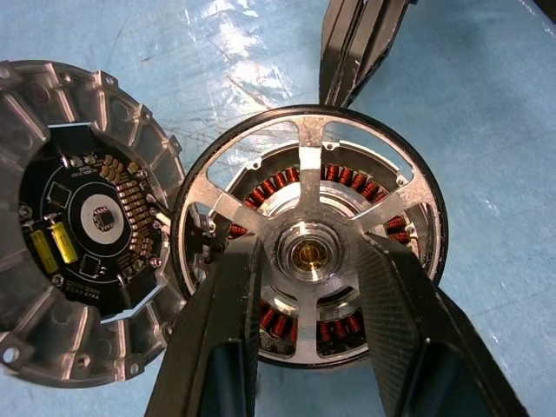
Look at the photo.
Question: Between the lid located at (78, 226) and the spoked rotor located at (307, 236), what's the distance?
Options: 16.3 centimeters | 10.4 centimeters | 25.6 centimeters | 6.6 centimeters
Answer: 6.6 centimeters

Question: Could you figure out which of the motor housing located at (347, 187) and the lid located at (78, 226) is farther away?
Options: the lid | the motor housing
Answer: the motor housing

Question: What's the distance to the spoked rotor located at (307, 236) from the camera position?
Options: 39.3 centimeters | 20.0 centimeters | 10.1 centimeters
Answer: 10.1 centimeters

Question: What's the range from the camera to pixel (28, 294)?
Options: 7.7 centimeters | 5.0 centimeters
Answer: 7.7 centimeters

Question: How far away from the viewer does pixel (221, 341) sit?
Options: 6.1 centimeters | 3.8 centimeters
Answer: 6.1 centimeters

Question: Tell me the distance from the viewpoint to pixel (479, 286).
Options: 15.1 centimeters | 25.1 centimeters | 41.7 centimeters
Answer: 15.1 centimeters

Question: What is the distance between the motor housing located at (347, 187) and pixel (440, 256), measured point to point?
Options: 1.6 centimeters | 2.3 centimeters | 3.3 centimeters | 4.6 centimeters
Answer: 4.6 centimeters

Question: Now determine: pixel (129, 325) or pixel (36, 49), which is farther from the camera?
Options: pixel (36, 49) | pixel (129, 325)
Answer: pixel (36, 49)

